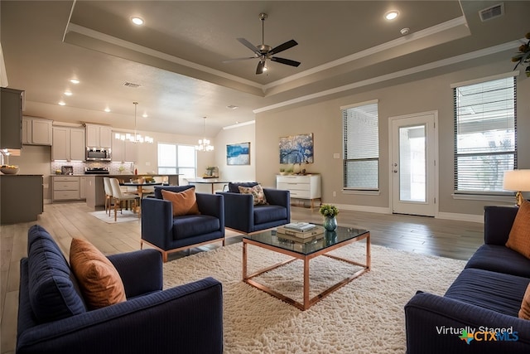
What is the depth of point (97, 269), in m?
0.96
